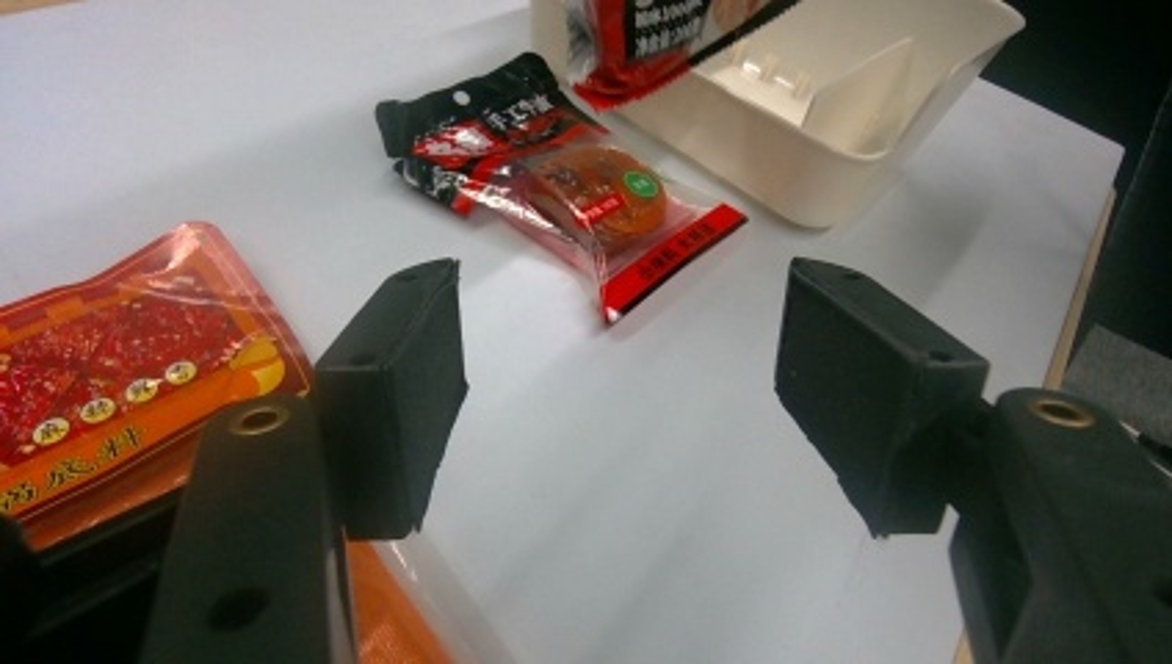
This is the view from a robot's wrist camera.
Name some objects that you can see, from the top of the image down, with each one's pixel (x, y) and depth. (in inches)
- white plastic container: [819, 109], 11.3 in
- black red snack package: [509, 142], 11.5 in
- red seasoning packet: [109, 380], 7.2 in

